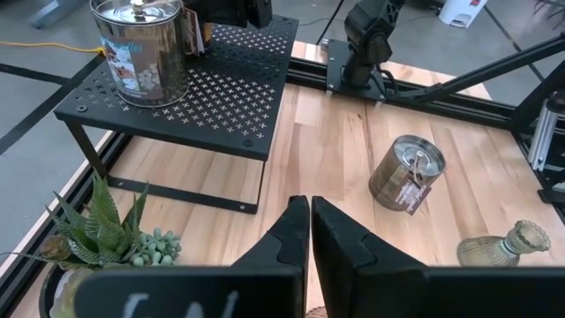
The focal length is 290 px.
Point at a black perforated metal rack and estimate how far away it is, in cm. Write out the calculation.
Position in the image: (221, 120)
Opposite edges: (69, 127), (283, 89)
Size in the image = √((283 − 69)² + (127 − 89)²) = 217 px
Actual size ≈ 24.4 cm
Depth = focal length × actual size / size in the image = 290 × 24.4 / 217 = 32.6 cm
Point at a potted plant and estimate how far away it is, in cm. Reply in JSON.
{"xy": [97, 242], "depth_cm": 23.9}
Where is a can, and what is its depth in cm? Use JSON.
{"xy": [139, 26], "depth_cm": 24.3}
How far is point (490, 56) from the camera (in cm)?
304.1
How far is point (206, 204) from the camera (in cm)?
39.6
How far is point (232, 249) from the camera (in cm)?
36.2
